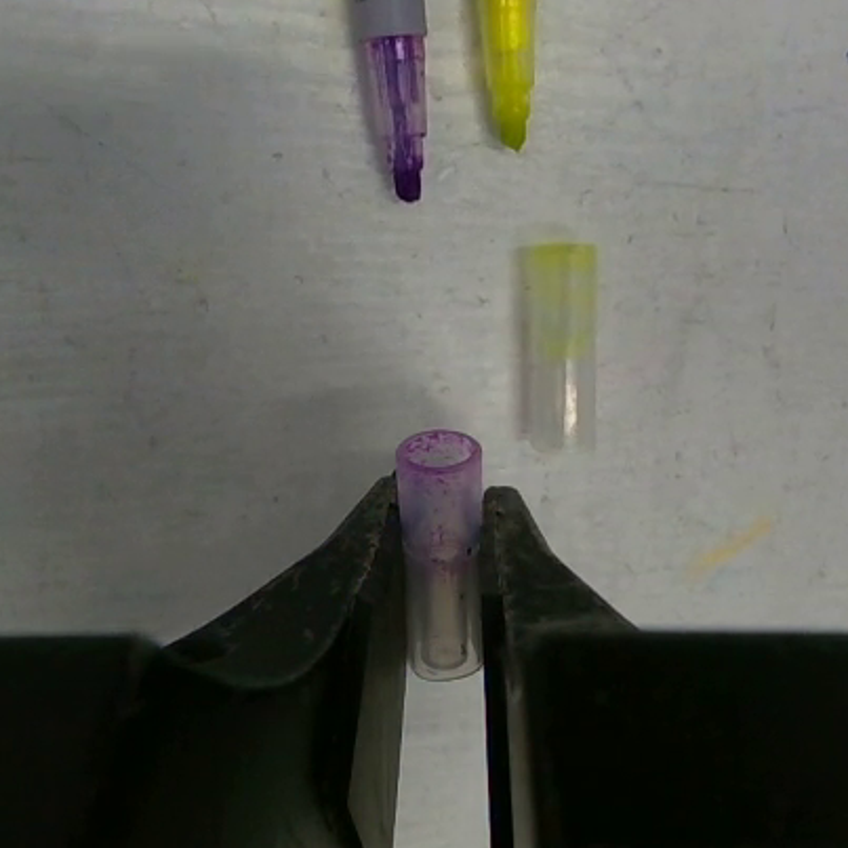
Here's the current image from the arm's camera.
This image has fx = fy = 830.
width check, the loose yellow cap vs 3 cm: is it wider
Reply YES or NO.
NO
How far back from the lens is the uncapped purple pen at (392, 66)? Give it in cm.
Approximately 13.2 cm
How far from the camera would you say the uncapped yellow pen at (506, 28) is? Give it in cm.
Approximately 13.3 cm
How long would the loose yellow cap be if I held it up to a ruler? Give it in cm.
Approximately 4.1 cm
